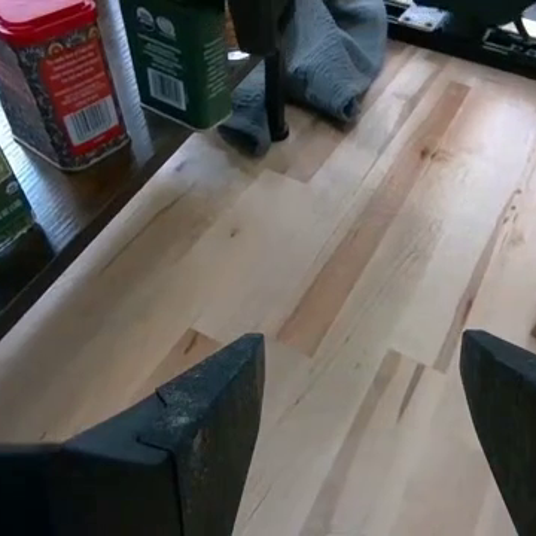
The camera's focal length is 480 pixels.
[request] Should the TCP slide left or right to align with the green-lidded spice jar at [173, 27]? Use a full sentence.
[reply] To center on the green-lidded spice jar at [173, 27], the arm must translate left.
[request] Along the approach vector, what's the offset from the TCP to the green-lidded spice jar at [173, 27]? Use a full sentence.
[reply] Counting only the direction the gripper points, the green-lidded spice jar at [173, 27] is ahead of the jaw tips by 19.5cm.
